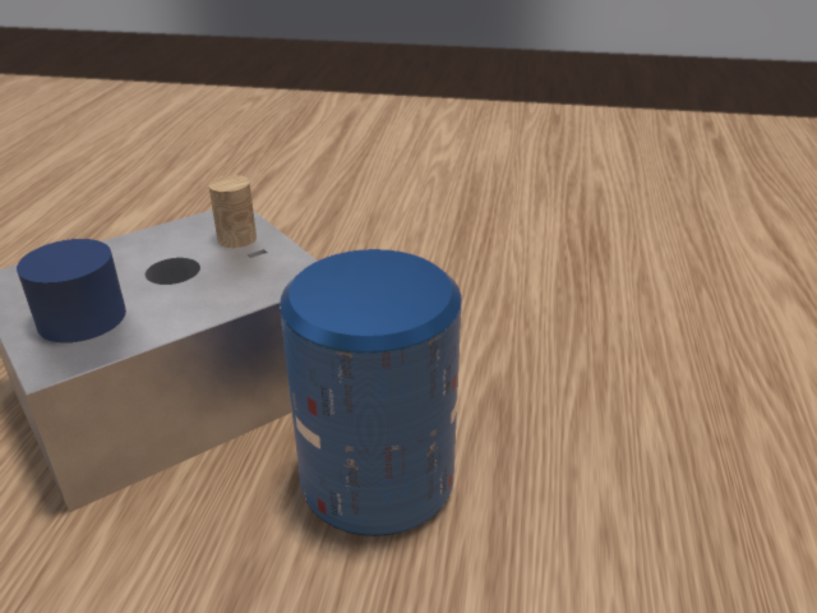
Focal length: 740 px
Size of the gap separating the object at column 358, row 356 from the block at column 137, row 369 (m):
0.031
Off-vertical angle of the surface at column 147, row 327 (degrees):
90
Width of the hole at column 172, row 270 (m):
0.028
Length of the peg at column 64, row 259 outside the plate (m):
0.032
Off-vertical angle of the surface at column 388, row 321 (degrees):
90
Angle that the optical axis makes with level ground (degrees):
33
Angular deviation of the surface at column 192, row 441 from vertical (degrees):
0
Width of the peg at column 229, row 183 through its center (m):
0.022
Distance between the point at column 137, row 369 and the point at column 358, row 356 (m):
0.119
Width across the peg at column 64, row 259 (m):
0.040
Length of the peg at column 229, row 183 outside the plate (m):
0.034
